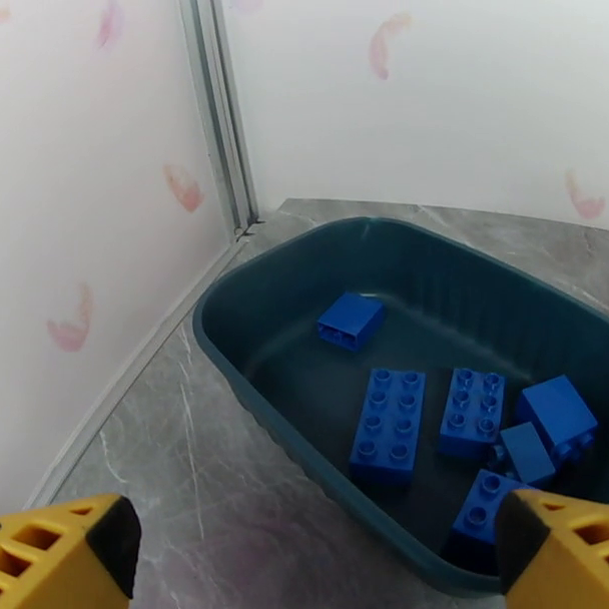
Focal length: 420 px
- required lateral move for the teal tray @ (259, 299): left
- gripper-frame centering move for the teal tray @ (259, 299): 40 millimetres to the left; 34 millimetres down
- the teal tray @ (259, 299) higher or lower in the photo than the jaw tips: higher
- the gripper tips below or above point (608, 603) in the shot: above
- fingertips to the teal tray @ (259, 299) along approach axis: 191 millimetres
